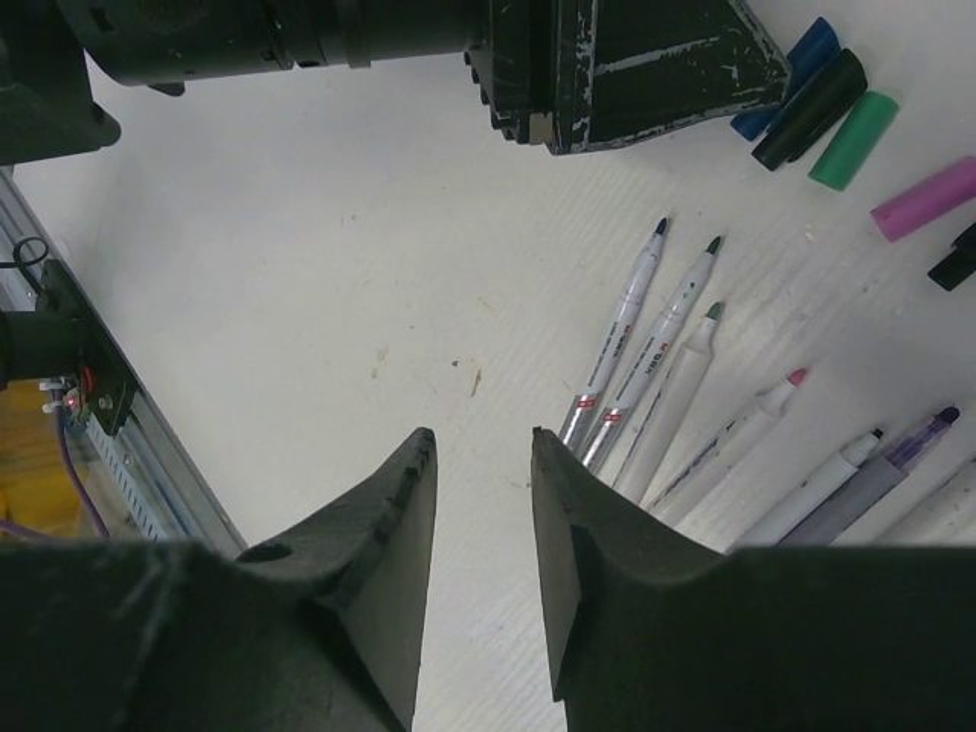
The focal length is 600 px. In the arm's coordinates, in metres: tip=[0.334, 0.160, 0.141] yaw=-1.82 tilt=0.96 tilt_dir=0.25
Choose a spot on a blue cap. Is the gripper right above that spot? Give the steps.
Blue cap: pixel (818, 46)
Spot straight below the gripper: (650, 394)
Gap right in the picture ≈ 0.060 m
Gap up in the picture ≈ 0.122 m
Picture right, in the arm's axes = (cos(yaw), sin(yaw)) = (cos(-1.82), sin(-1.82)) = (-0.247, -0.969)
Picture up, in the arm's axes = (-sin(yaw), cos(yaw)) = (0.969, -0.247)
Move = gap right · picture right + gap up · picture up = 0.060 · (-0.247, -0.969) + 0.122 · (0.969, -0.247) = (0.103, -0.088) m
Goal = tip + move = (0.334, 0.160) + (0.103, -0.088) = (0.437, 0.072) m
Distance to move = √(0.103² + (-0.088)²) = 0.135 m
Lined up (within 0.02 m)? 0.135 ≥ 0.02, so no
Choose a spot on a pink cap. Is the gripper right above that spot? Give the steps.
Pink cap: pixel (943, 191)
Spot straight below the gripper: (650, 394)
Gap right in the picture ≈ 0.096 m
Gap up in the picture ≈ 0.071 m
Picture right, in the arm's axes = (cos(yaw), sin(yaw)) = (cos(-1.82), sin(-1.82)) = (-0.247, -0.969)
Picture up, in the arm's axes = (-sin(yaw), cos(yaw)) = (0.969, -0.247)
Move = gap right · picture right + gap up · picture up = 0.096 · (-0.247, -0.969) + 0.071 · (0.969, -0.247) = (0.045, -0.111) m
Goal = tip + move = (0.334, 0.160) + (0.045, -0.111) = (0.379, 0.049) m
Distance to move = √(0.045² + (-0.111)²) = 0.120 m
Lined up (within 0.02 m)? 0.120 ≥ 0.02, so no
